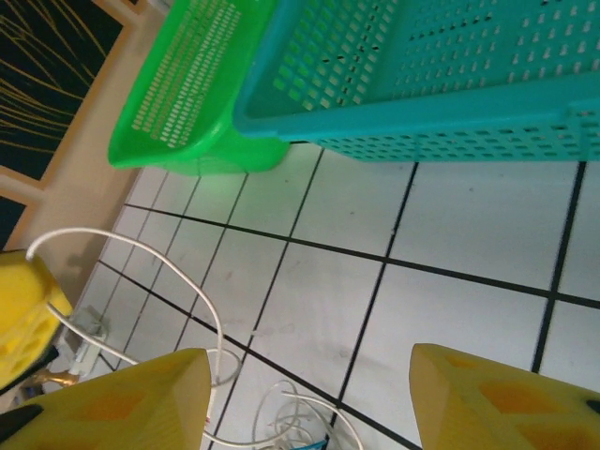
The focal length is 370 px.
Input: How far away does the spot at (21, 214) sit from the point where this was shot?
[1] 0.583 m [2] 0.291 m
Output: 1
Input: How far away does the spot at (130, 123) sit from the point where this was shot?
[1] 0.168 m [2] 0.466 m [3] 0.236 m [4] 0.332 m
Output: 2
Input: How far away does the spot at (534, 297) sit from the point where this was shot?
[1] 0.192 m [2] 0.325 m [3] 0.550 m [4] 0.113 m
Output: 1
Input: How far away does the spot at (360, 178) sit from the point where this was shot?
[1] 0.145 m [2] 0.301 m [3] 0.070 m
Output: 2
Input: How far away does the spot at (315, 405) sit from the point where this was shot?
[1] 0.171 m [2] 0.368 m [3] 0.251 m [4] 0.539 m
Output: 3
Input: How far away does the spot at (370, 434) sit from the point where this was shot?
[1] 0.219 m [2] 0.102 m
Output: 1
